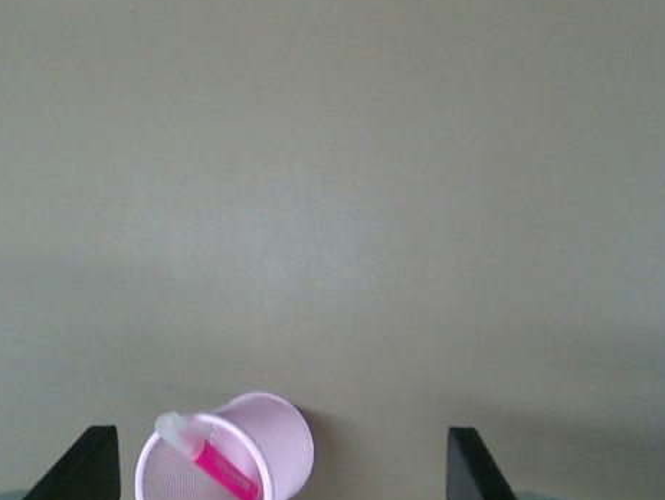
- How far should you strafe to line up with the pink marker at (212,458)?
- 5.9 cm to the left to line up with the pink marker at (212,458).
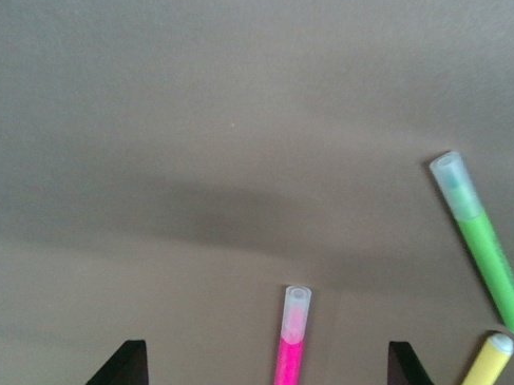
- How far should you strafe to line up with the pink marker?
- 0.6 cm to the right to line up with the pink marker.
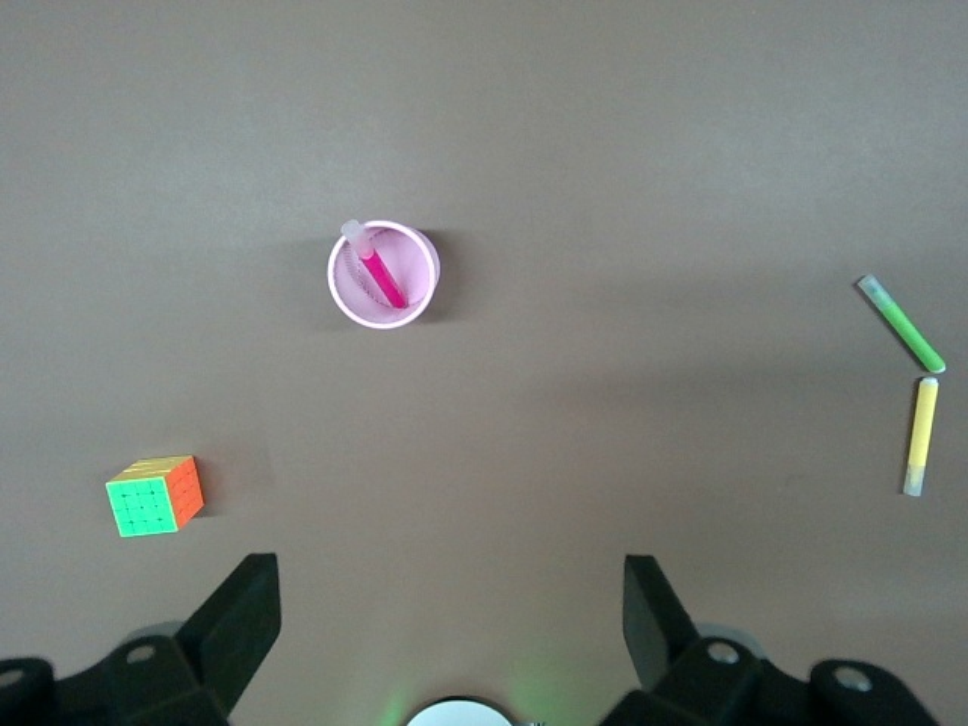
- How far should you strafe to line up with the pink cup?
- 11.8 cm to the left to line up with the pink cup.
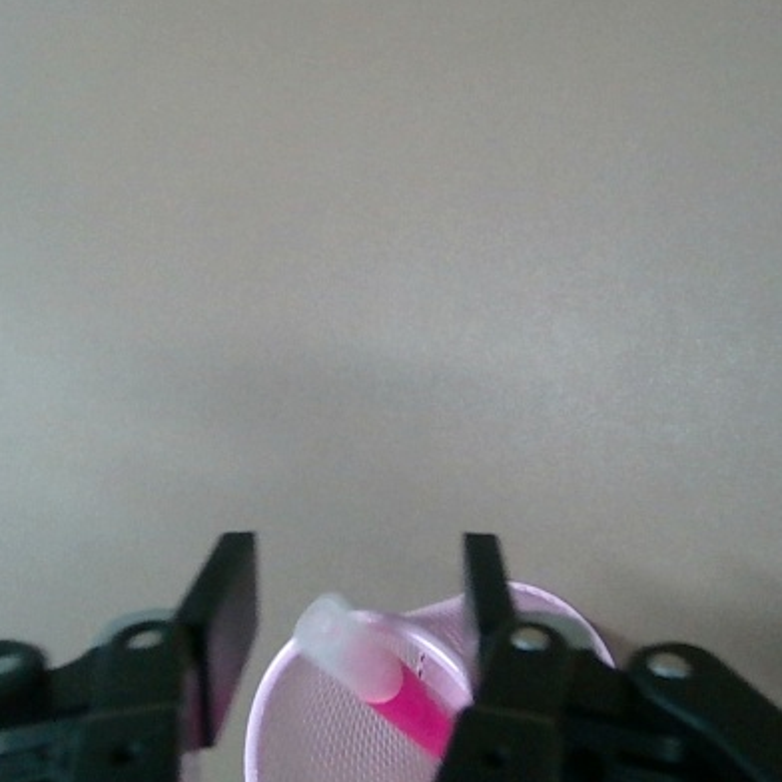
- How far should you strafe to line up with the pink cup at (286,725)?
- 2.8 cm to the left to line up with the pink cup at (286,725).
